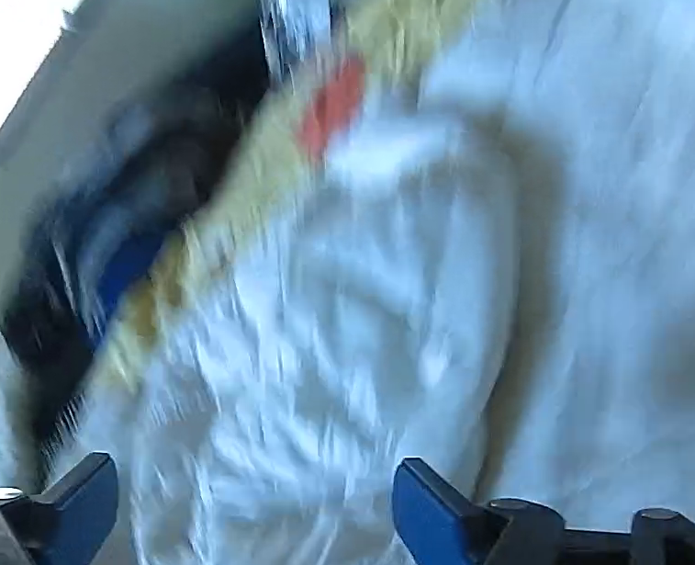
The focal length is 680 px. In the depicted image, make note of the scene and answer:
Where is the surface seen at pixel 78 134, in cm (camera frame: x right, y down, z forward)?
(-85.2, -48.2, 204.6)

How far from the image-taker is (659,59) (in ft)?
0.657

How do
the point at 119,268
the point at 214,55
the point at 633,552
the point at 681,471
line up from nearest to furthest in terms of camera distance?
the point at 633,552, the point at 681,471, the point at 119,268, the point at 214,55

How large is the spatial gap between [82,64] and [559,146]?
2.145m

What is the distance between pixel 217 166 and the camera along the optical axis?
2.450ft

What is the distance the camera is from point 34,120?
78.07 inches

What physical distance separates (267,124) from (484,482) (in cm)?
56.0

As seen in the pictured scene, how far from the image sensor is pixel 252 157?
67.7 centimetres

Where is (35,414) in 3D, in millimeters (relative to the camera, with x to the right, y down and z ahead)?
(-485, 208, 981)

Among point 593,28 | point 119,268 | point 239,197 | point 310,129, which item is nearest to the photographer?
point 593,28

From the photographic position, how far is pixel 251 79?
0.896m

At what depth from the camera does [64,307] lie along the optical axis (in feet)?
3.279

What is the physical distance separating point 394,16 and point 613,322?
409 millimetres

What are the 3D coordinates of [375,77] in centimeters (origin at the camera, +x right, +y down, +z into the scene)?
(2.2, -14.9, 48.5)

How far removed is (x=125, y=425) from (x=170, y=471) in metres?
0.104

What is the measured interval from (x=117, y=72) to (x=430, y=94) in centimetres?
203.2

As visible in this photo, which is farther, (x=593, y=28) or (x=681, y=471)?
(x=593, y=28)

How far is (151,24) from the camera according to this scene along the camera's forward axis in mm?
2148

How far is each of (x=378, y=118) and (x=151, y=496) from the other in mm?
219

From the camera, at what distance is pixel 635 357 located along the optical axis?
166 mm

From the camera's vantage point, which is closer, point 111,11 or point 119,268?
point 119,268

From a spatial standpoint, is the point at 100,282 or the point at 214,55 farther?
the point at 214,55

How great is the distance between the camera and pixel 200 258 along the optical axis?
64.0 centimetres
